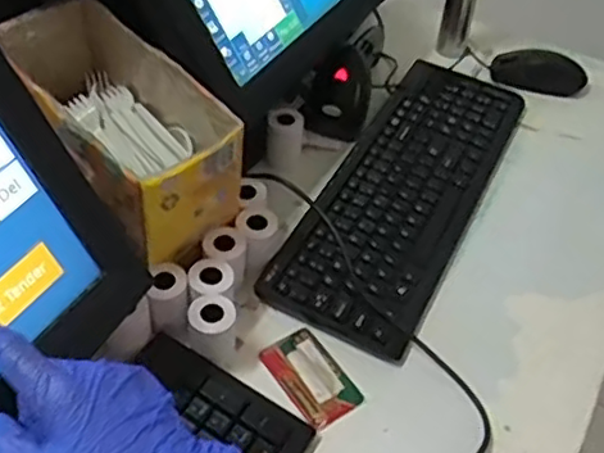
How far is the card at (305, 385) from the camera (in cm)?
60.6
